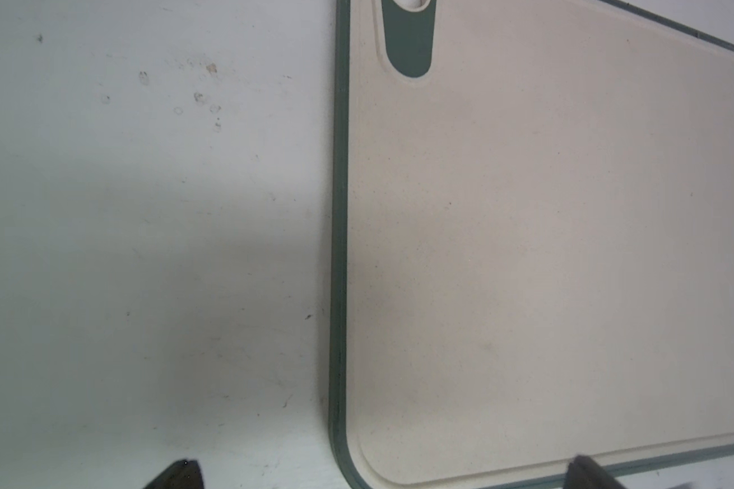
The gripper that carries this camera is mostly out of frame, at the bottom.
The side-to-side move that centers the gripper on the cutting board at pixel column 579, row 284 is 0.112 m to the right.
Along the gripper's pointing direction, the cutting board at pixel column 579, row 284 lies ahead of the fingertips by 0.127 m.
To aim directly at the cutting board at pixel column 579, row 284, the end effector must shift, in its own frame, down.
